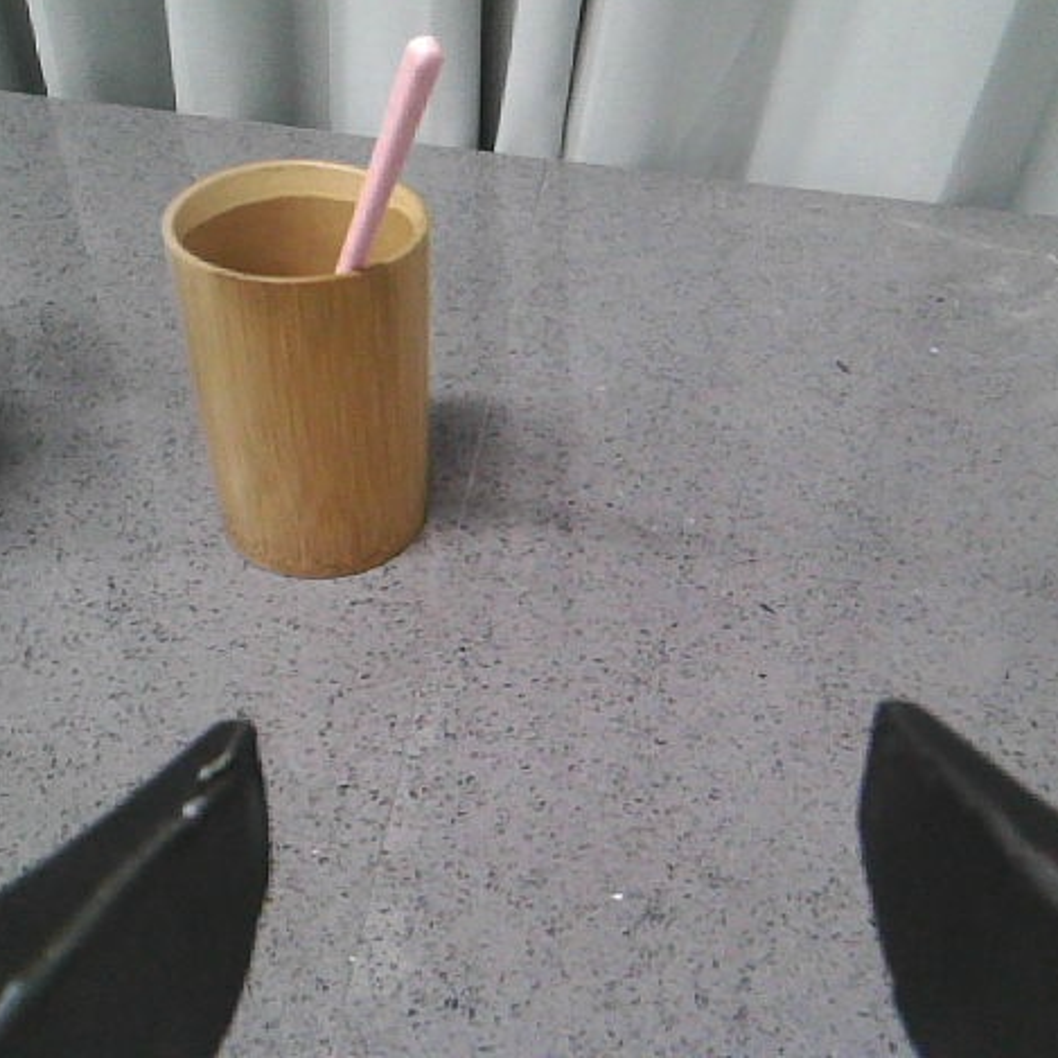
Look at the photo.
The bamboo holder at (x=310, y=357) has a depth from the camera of 34 centimetres.
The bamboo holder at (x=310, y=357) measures 8 centimetres across.
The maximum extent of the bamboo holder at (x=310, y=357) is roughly 15 centimetres.
